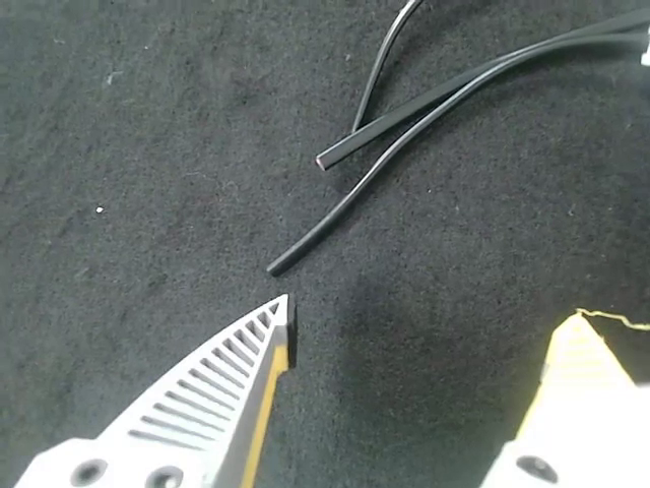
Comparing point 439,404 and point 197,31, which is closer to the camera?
point 439,404

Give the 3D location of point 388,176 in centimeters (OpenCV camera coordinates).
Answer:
(2.4, -2.0, 15.2)

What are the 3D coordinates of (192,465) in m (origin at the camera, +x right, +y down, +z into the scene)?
(-0.019, 0.035, 0.071)

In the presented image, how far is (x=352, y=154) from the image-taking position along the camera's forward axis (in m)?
0.16

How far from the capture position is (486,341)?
13.7 cm

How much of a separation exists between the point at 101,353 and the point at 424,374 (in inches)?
4.27

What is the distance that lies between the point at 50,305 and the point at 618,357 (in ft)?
0.61

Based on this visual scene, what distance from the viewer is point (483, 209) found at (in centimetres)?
14.4

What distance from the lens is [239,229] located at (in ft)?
0.52

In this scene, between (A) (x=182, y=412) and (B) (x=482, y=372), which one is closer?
(A) (x=182, y=412)

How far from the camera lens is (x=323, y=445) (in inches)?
5.54

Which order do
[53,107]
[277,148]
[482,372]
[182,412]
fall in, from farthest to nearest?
[53,107], [277,148], [482,372], [182,412]

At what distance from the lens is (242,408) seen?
0.286ft

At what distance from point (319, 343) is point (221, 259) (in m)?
0.04

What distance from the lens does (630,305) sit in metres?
0.13

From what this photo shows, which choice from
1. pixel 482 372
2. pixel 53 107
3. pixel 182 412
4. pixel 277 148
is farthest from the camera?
pixel 53 107

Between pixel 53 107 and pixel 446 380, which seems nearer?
pixel 446 380

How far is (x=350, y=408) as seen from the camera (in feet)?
0.46

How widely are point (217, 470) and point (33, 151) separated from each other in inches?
6.38

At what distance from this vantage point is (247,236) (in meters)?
0.16

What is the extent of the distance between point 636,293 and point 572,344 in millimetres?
46

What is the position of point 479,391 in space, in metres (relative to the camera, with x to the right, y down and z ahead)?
(0.048, 0.045, 0.135)

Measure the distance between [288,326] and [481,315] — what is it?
62 millimetres
